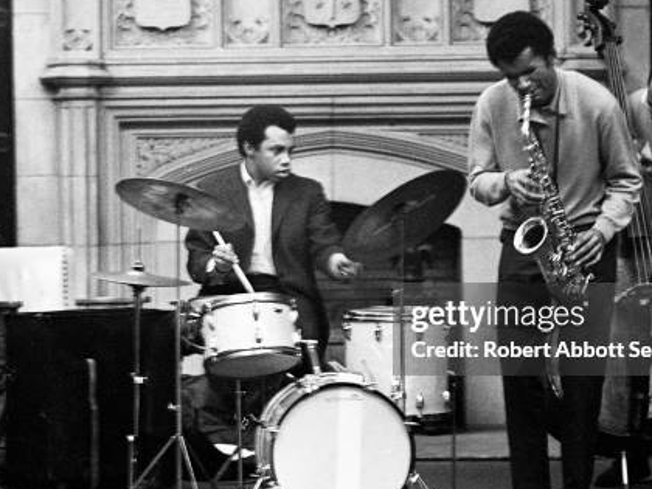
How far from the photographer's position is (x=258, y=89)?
10276mm

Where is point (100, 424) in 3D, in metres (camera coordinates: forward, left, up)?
(8.05, 1.05, -0.84)

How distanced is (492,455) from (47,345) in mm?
2800

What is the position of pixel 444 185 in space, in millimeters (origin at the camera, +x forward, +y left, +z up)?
(7465, -513, 255)

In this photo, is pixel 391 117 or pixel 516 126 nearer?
pixel 516 126

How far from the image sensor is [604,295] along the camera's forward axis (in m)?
7.14

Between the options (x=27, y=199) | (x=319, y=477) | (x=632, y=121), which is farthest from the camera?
(x=27, y=199)

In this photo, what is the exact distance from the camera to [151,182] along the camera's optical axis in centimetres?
733

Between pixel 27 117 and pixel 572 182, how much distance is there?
4.18 m

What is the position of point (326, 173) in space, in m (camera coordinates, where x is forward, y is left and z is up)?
(10.37, 0.00, 0.43)

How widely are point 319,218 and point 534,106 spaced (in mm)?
1717

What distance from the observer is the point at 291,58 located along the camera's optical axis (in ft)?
33.7

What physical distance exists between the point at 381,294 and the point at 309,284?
88.9 inches

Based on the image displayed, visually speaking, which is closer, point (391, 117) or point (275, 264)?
point (275, 264)

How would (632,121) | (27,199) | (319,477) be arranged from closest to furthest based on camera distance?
1. (319,477)
2. (632,121)
3. (27,199)

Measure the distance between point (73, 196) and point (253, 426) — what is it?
8.62 feet

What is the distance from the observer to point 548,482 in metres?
7.19

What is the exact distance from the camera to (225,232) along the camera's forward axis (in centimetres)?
824

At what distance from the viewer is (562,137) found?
717cm

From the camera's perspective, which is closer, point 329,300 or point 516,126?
point 516,126

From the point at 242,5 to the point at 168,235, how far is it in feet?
4.73

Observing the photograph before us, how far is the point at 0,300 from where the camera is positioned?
9.42 metres

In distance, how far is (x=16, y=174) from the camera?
10274 mm
